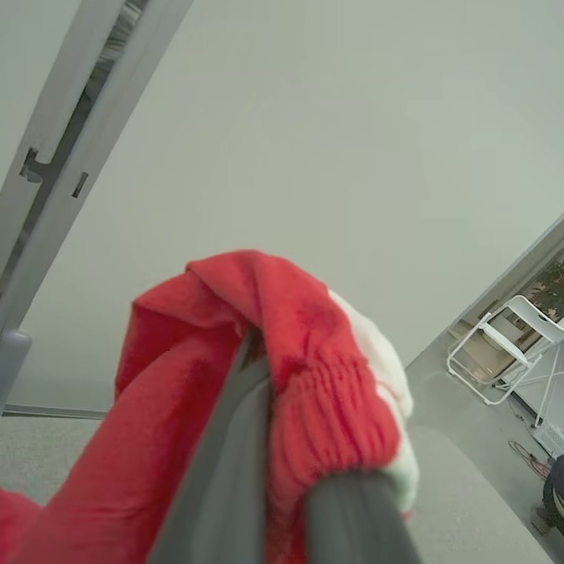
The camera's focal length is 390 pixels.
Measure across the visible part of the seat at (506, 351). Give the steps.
True size ≈ 56.2 cm
Edges: (479, 324), (528, 372)
Size in the image = √((528 − 479)² + (372 − 324)²) = 69 px
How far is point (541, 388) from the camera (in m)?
3.256
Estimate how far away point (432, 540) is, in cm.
51.4
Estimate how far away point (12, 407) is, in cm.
61.0
